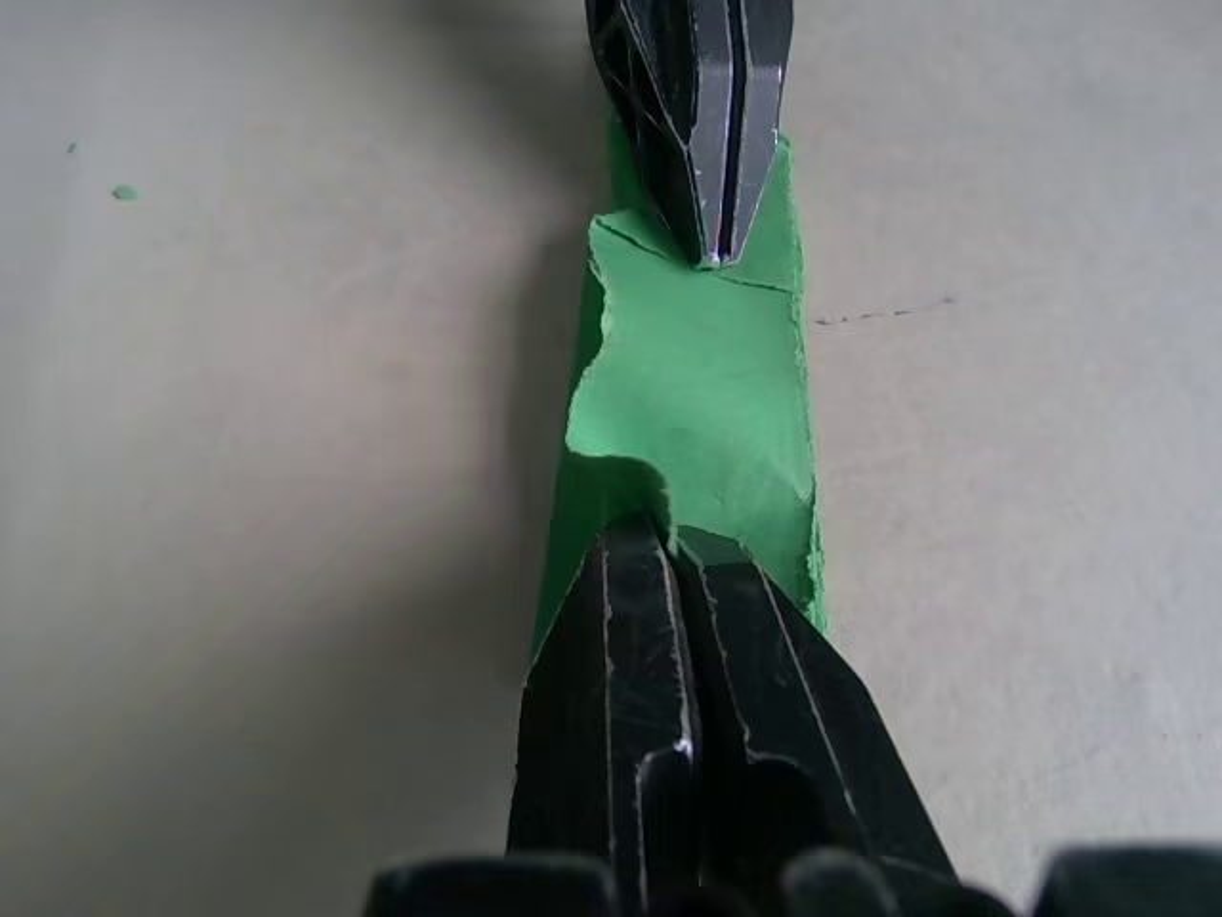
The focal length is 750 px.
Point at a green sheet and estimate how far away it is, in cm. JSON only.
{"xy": [690, 405], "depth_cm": 11.1}
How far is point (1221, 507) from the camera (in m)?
0.13
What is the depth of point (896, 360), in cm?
12.8
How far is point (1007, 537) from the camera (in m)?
0.12
